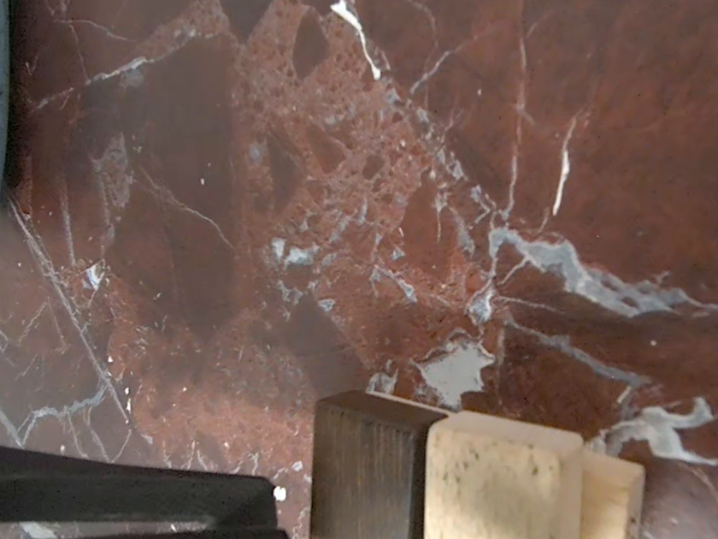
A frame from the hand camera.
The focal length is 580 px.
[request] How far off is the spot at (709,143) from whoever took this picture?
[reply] 4.2 inches or so.
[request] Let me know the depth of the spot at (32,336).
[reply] The depth is 11.6 inches.
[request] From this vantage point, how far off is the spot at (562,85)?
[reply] Roughly 5.0 inches from the viewpoint.
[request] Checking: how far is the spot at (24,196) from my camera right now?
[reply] Approximately 11.6 inches.
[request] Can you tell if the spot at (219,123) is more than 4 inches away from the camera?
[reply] Yes.
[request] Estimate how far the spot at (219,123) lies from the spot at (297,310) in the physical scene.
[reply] 2.6 inches
